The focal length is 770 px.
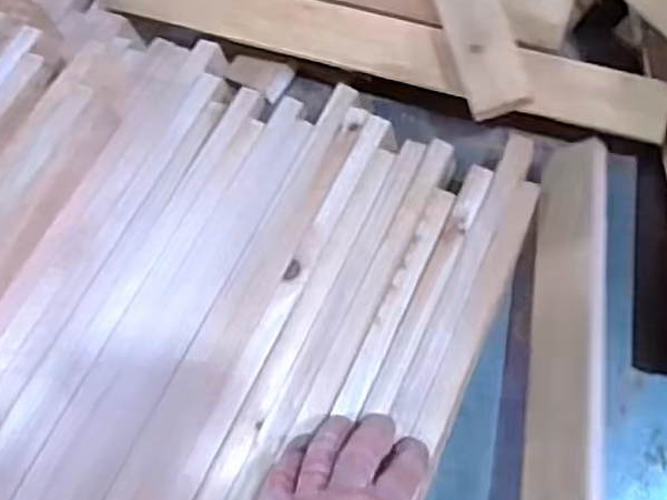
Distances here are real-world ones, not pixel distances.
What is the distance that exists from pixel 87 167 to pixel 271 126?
14.9cm

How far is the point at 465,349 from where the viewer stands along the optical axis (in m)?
0.551

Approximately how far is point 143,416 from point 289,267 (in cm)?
14.2

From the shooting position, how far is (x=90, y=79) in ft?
2.203

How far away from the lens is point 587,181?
56.9cm

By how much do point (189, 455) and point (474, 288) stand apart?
22.7 cm

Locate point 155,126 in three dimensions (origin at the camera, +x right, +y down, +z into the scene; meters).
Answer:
(-0.146, -0.105, 0.666)

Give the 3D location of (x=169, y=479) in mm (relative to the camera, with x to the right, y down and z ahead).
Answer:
(-106, 152, 551)

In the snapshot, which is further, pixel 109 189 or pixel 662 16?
pixel 109 189

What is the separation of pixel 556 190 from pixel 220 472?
0.317 meters

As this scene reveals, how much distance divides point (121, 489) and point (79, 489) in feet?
0.095

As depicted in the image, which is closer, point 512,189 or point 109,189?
point 512,189

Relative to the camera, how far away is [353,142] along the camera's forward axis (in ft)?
2.069

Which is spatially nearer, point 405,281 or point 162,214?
point 405,281

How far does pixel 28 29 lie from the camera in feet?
2.160

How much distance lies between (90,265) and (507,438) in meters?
0.343

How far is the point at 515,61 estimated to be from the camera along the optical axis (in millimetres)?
585

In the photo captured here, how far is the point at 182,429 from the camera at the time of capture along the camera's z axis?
56.2 cm

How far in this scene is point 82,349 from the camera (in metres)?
0.599

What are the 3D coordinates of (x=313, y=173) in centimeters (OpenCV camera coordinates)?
(-1.4, -6.2, 62.4)

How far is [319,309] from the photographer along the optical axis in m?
0.578
